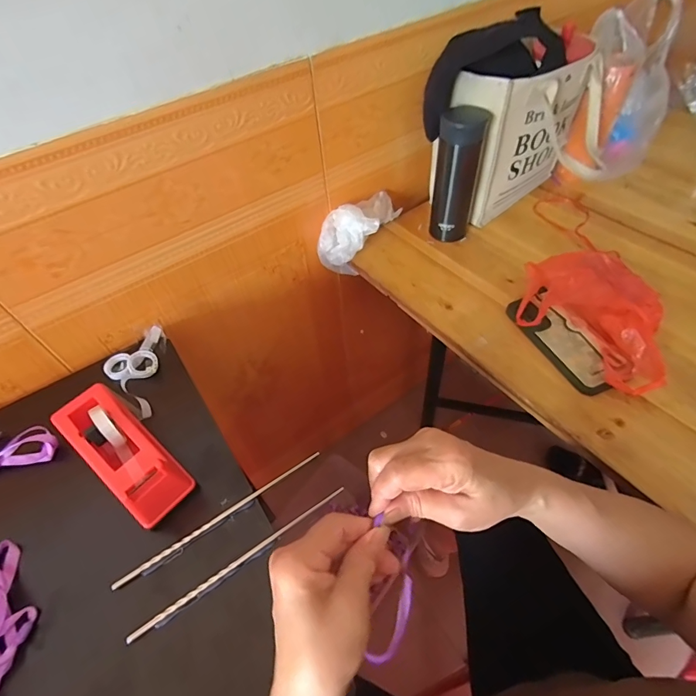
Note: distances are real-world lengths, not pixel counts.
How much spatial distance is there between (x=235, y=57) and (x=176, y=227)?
213 millimetres

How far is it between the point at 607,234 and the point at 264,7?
599 mm

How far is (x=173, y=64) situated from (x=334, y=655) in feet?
1.808

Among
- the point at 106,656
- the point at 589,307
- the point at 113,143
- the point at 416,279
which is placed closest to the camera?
the point at 106,656

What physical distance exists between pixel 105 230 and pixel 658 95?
929 millimetres

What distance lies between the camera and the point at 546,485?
12.23 inches

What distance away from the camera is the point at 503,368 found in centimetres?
52.2

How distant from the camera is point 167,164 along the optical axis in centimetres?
48.4

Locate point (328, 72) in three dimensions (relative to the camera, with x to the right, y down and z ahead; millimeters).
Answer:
(-25, -367, 536)

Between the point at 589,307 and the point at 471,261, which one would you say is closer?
the point at 589,307

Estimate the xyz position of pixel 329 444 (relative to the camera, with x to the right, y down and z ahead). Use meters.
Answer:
(-0.055, 0.291, 1.208)

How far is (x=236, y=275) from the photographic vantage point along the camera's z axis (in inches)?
25.22

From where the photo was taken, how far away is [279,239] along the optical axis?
2.127 feet

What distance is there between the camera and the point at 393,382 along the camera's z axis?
4.017 ft

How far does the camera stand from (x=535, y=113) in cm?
59.2

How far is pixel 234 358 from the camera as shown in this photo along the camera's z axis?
0.751 m

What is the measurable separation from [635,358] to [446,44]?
1.733 feet

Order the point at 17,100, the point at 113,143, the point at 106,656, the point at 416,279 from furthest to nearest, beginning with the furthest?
the point at 416,279 > the point at 113,143 > the point at 17,100 > the point at 106,656

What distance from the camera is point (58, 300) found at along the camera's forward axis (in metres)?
0.505

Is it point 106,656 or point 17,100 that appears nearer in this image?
point 106,656

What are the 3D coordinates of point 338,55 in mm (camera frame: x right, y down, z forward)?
(-12, -386, 531)

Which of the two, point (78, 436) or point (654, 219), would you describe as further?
point (654, 219)

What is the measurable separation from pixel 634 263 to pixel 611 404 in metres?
0.276
